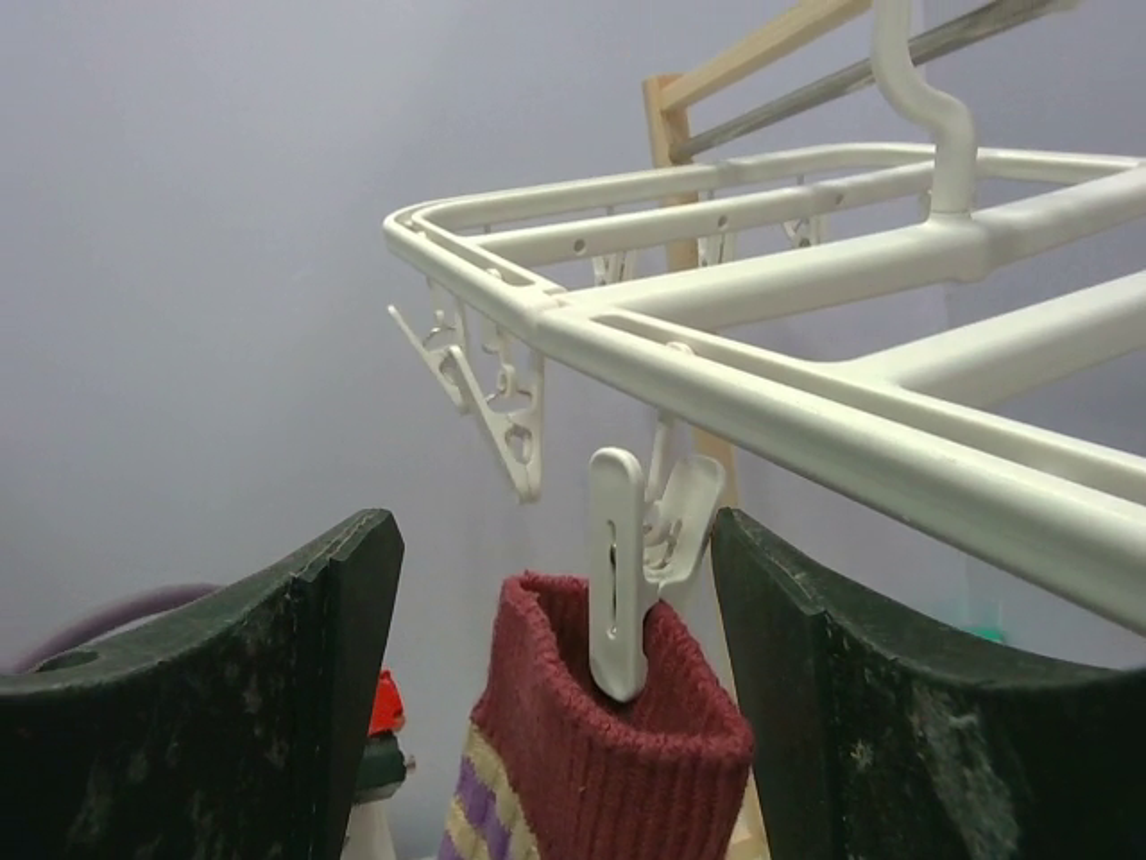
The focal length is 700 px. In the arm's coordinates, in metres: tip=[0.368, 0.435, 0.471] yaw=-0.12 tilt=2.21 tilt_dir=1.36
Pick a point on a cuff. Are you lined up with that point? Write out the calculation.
Cuff: at (607, 744)
Spot straight below the gripper: (564, 612)
Gap right in the image ≈ 0.008 m
Gap up in the image ≈ -0.039 m
Image right, in the arm's axes = (cos(yaw), sin(yaw)) = (cos(-0.12), sin(-0.12)) = (0.993, -0.120)
Image up, in the arm's axes = (-sin(yaw), cos(yaw)) = (0.120, 0.993)
Move = gap right · image right + gap up · image up = 0.008 · (0.993, -0.120) + (-0.039) · (0.120, 0.993) = (0.003, -0.040) m
Goal = tip + move = (0.368, 0.435) + (0.003, -0.040) = (0.371, 0.395) m
Length of the move = √(0.003² + (-0.040)²) = 0.040 m
Lined up (within 0.02 m)? 0.040 ≥ 0.02, so no
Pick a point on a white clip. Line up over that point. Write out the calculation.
White clip: at (620, 570)
Spot straight below the gripper: (564, 612)
Gap right in the image ≈ 0.013 m
Gap up in the image ≈ -0.005 m (measured parallel to the ground, though from here the point appears above the landing spot)
Image right, in the arm's axes = (cos(yaw), sin(yaw)) = (cos(-0.12), sin(-0.12)) = (0.993, -0.120)
Image up, in the arm's axes = (-sin(yaw), cos(yaw)) = (0.120, 0.993)
Move = gap right · image right + gap up · image up = 0.013 · (0.993, -0.120) + (-0.005) · (0.120, 0.993) = (0.012, -0.007) m
Goal = tip + move = (0.368, 0.435) + (0.012, -0.007) = (0.380, 0.428) m
Length of the move = √(0.012² + (-0.007)²) = 0.014 m
Lined up before moving (within 0.02 m)? 0.014 < 0.02, so yes
